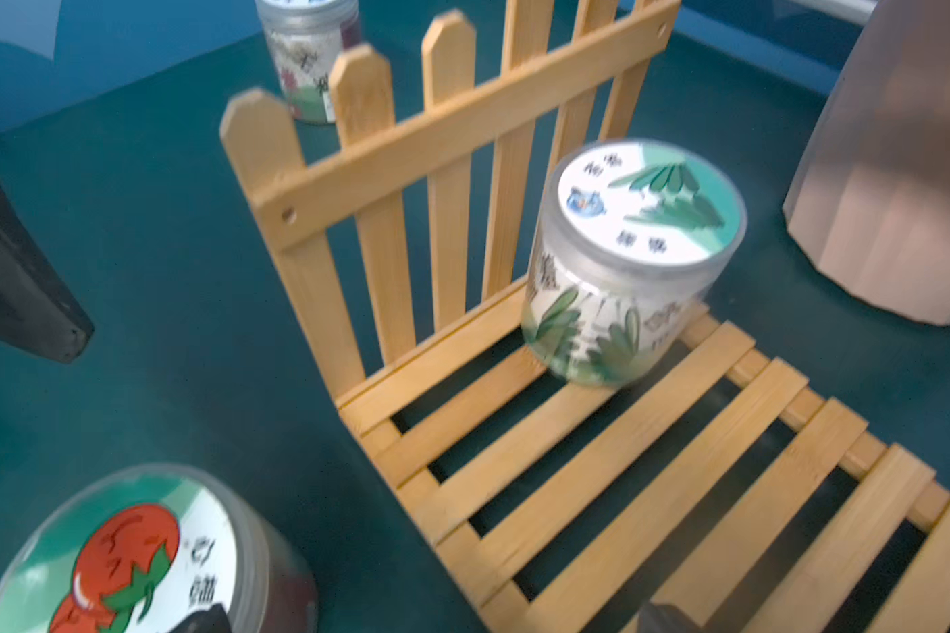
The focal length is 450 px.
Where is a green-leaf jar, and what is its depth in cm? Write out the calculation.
Location: (626, 267)
Opposite edges: (539, 204), (689, 308)
Span in the image = √((689 − 539)² + (308 − 204)²) = 183 px
Physical span ≈ 7.8 cm
Distance from the camera = focal length × physical span / span in the image = 450 × 7.8 / 183 = 19.2 cm
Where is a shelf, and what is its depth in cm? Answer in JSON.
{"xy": [655, 492], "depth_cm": 22.7}
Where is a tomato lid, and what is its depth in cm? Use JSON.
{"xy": [109, 596], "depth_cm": 13.9}
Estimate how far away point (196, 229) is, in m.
0.360
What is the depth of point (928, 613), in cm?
19.5
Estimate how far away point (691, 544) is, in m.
0.223
